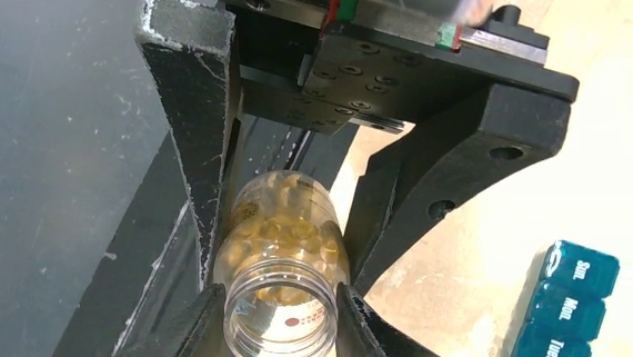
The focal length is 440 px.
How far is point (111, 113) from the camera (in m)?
0.392
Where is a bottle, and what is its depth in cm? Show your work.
Position in the image: (281, 266)
Endpoints: (216, 257), (338, 284)
Apparent size = √((338 − 216)² + (284 − 257)²) = 125 px
Physical size ≈ 4.5 cm
Depth = focal length × physical size ÷ apparent size = 440 × 4.5 ÷ 125 = 15.8 cm
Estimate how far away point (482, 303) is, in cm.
30.3
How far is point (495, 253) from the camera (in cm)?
30.9
